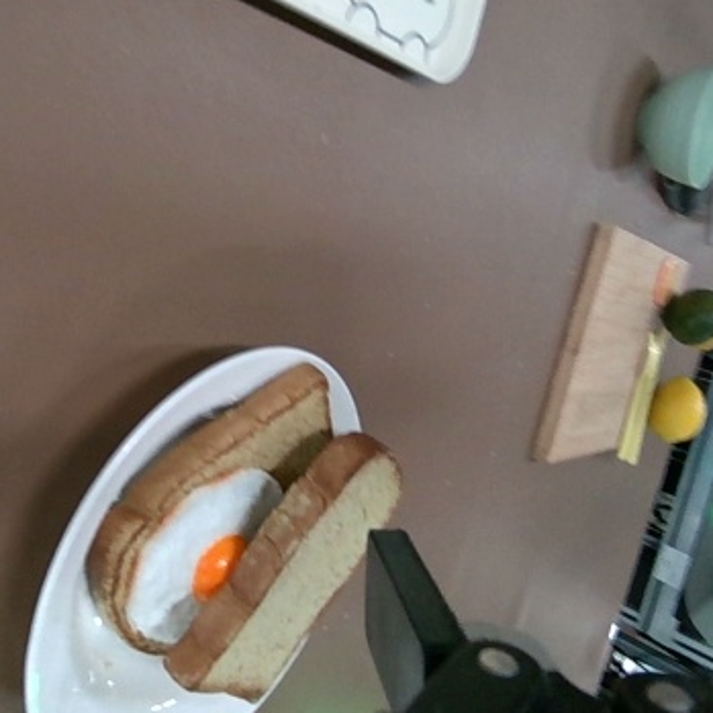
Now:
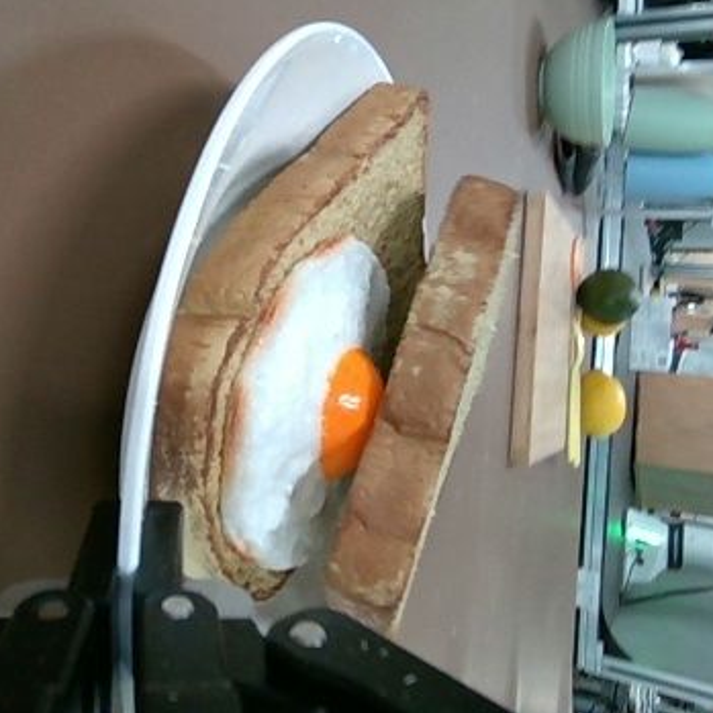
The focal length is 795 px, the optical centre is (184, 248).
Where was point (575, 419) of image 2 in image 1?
[635, 424]
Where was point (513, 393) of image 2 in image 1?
[546, 400]
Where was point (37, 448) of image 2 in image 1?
[49, 459]
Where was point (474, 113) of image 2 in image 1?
[519, 175]
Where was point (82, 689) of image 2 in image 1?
on the gripper
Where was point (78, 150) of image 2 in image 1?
[90, 302]
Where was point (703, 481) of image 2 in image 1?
out of view
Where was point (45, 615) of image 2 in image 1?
on the gripper
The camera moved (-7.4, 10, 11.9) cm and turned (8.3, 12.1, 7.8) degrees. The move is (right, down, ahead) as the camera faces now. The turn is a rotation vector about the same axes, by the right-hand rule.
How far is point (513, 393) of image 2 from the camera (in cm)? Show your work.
In image 1: (546, 400)
Lens distortion: small
With the camera's turn undone = (546, 400) rotated by (-8.3, -12.1, -7.8) degrees = (391, 469)
Shift in x = 391 - 513 = -122 px
Pixels from centre = 391 - 184 = 207 px
Depth = (focal length × move right - pixels from centre × move ahead) / shift = (795 × (-7.4) - 207 × 11.9) / (-122) = (-5883 - 2463.3) / (-122) = -8346.3 / (-122) = 68.4 cm
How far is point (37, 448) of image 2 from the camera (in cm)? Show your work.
In image 1: (49, 459)
Lens distortion: small
With the camera's turn undone = (49, 459) rotated by (-8.3, -12.1, -7.8) degrees = (-103, 636)
Shift in y = 636 - 448 = 188 px
Pixels from centre = 636 - 248 = 388 px
Depth = (focal length × move down - pixels from centre × move ahead) / shift = (795 × 10 - 388 × 11.9) / 188 = (7950 - 4617.2) / 188 = 3332.8 / 188 = 17.7 cm
